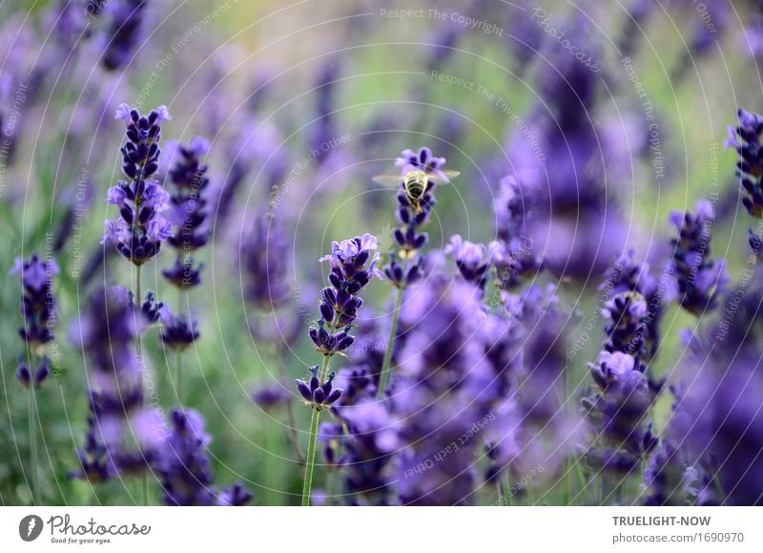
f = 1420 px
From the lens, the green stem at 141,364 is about 35.6 cm away.
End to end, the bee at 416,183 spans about 2.0 cm.
